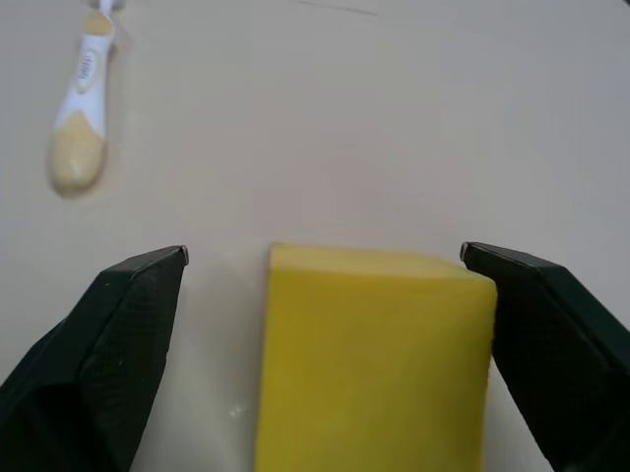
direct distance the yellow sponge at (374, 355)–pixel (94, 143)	110 mm
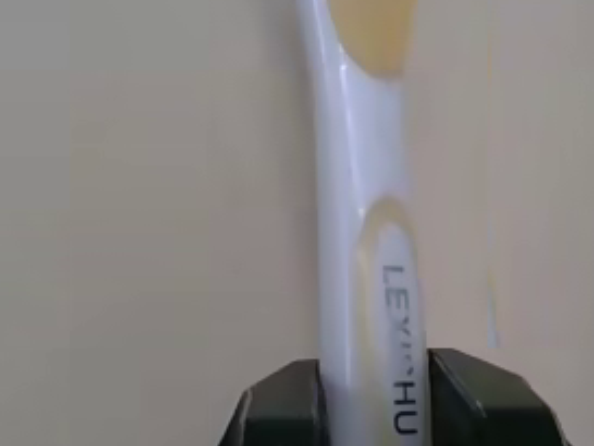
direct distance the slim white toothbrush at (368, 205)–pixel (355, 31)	25 mm
